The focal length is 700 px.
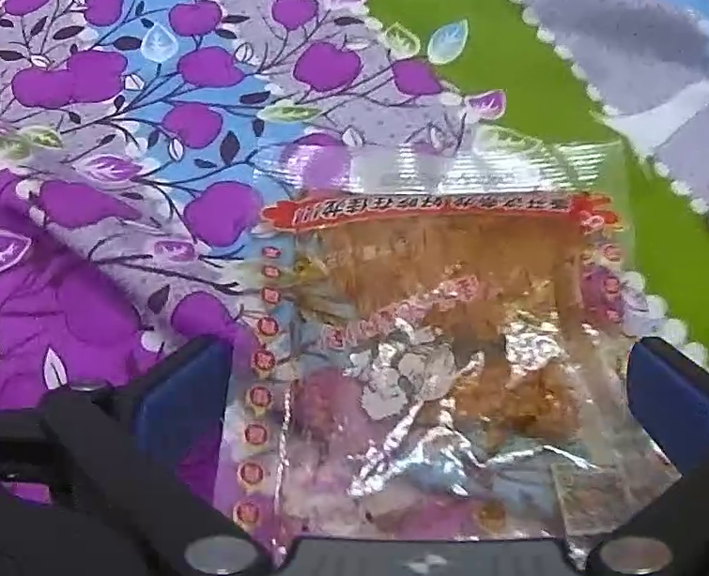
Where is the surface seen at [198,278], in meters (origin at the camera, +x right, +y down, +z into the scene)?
(-0.039, -0.002, 0.173)

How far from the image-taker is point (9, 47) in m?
0.23

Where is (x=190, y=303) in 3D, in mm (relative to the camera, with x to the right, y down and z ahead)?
(-40, 4, 167)

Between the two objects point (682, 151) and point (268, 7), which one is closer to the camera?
point (682, 151)

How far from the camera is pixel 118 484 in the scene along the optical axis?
78mm

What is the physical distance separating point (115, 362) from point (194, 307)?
25mm

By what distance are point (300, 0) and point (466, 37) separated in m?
0.06

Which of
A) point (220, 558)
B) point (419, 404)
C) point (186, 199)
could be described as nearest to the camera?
point (220, 558)

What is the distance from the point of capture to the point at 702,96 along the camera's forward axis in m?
0.22

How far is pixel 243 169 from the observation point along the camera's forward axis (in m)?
0.21

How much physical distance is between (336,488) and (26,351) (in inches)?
3.29

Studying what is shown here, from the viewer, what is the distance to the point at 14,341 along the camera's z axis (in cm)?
16.6

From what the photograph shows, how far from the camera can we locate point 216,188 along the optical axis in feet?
0.66

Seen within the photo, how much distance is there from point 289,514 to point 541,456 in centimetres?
6.0

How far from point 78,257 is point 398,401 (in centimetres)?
8.9

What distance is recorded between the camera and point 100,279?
17.3 centimetres

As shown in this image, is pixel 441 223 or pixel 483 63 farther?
pixel 483 63

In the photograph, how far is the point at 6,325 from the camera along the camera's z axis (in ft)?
0.55

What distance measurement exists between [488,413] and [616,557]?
10.1cm

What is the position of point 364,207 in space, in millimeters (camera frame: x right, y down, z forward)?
(3, -22, 190)

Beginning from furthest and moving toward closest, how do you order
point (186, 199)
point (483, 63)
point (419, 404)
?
point (483, 63)
point (186, 199)
point (419, 404)

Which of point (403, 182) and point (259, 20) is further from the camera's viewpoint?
point (259, 20)

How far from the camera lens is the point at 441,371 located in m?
0.17
